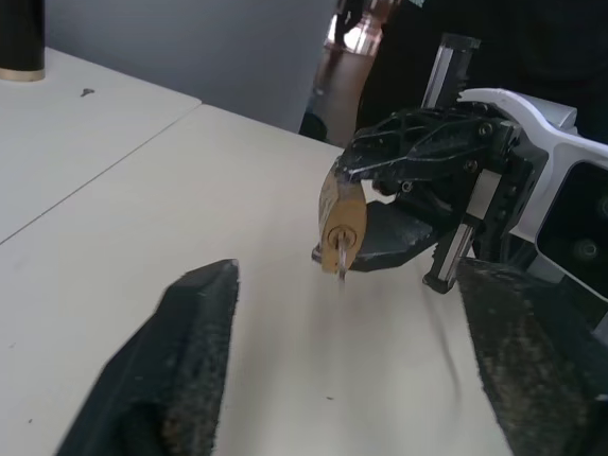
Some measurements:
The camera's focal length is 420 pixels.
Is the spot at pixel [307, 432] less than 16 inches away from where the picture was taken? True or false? True.
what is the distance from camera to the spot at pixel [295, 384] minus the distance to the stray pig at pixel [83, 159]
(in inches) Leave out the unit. Not in view.
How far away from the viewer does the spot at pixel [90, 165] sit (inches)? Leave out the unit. 15.7
